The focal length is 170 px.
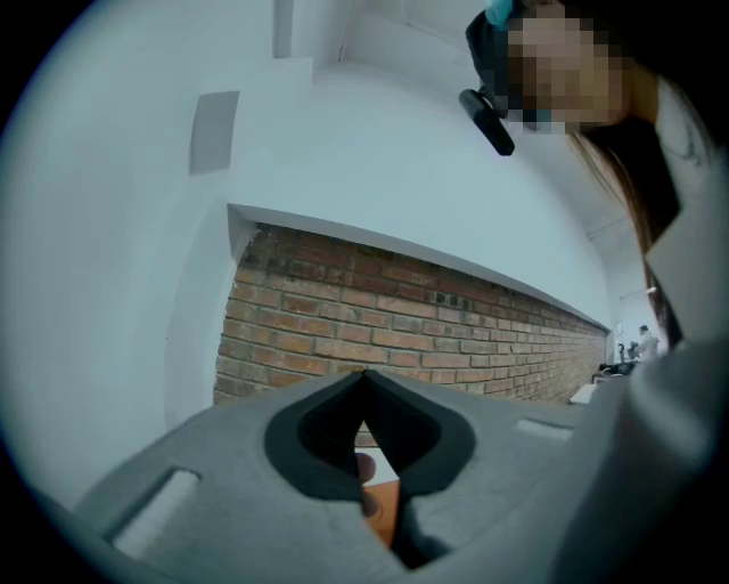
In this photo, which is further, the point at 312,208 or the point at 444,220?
the point at 444,220

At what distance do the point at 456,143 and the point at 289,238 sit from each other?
3.240 feet

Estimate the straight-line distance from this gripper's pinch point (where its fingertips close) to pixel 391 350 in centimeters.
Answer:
47.3

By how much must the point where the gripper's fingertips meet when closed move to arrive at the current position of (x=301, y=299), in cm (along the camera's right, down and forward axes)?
(-20.5, -2.3, 40.7)

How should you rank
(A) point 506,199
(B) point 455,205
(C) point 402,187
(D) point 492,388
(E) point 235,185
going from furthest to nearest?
(A) point 506,199 > (D) point 492,388 > (B) point 455,205 > (C) point 402,187 > (E) point 235,185

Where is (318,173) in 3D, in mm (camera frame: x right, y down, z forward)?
(-137, -344, 445)

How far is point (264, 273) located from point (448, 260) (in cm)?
61.1

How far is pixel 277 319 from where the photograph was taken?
0.486m

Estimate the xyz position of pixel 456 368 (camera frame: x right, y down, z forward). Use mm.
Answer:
(359, 311, 591)

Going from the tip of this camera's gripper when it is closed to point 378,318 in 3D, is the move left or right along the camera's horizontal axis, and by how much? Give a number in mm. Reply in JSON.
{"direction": "right", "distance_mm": 39}

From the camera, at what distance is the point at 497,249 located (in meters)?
0.579

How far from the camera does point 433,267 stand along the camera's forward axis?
0.656m

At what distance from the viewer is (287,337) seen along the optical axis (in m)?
0.483

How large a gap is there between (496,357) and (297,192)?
39.86 inches

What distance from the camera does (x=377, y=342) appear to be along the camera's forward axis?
1.791 ft

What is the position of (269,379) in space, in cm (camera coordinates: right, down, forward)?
(-28.5, 26.9, 44.3)

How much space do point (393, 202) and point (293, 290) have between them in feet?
1.354

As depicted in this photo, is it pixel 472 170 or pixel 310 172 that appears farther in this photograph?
pixel 472 170

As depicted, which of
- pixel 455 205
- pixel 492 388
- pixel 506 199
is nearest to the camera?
pixel 455 205

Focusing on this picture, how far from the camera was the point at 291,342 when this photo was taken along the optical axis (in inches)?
19.00

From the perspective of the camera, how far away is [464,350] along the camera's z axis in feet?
2.021

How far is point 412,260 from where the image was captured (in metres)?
0.640

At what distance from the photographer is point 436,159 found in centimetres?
60.3

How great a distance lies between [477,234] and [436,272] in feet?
0.706

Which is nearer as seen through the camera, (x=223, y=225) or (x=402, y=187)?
(x=223, y=225)

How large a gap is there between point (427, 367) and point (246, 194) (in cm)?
79.6

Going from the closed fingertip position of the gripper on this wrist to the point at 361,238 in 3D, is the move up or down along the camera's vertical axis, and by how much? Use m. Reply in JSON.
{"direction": "up", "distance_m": 0.207}
